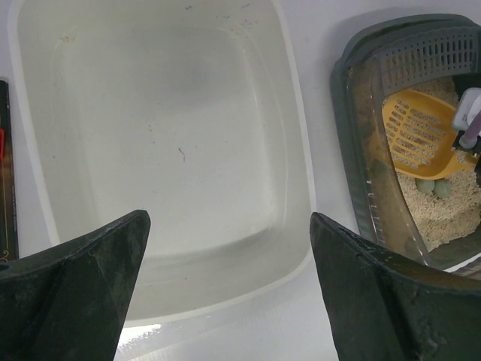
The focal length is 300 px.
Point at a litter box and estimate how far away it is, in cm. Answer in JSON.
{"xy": [398, 54], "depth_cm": 36.2}
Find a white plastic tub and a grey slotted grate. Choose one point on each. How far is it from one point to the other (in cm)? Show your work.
White plastic tub: pixel (161, 107), depth ≈ 36.8 cm
Grey slotted grate: pixel (433, 54), depth ≈ 37.7 cm
Gap in the image plane ≈ 35.6 cm
Depth gap = 37.7 - 36.8 = 0.9 cm
Distance = sqrt(gap in the image plane^2 + depth gap^2) = sqrt(35.6^2 + 0.9^2) = 35.6 cm
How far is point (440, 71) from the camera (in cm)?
38.5
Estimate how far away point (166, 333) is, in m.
0.382
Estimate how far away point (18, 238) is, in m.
0.333
